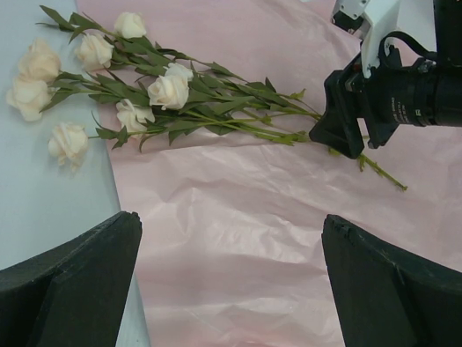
To tap the small cream rose @ 129,24 on the edge nearest to the gripper, which edge should the gripper aim for, right or left as seen by the camera?
=> right
After a pan to centre the small cream rose @ 129,24 that goes twice as far as needed, on which side of centre does the small cream rose @ 129,24 end up, right or left?
=> right
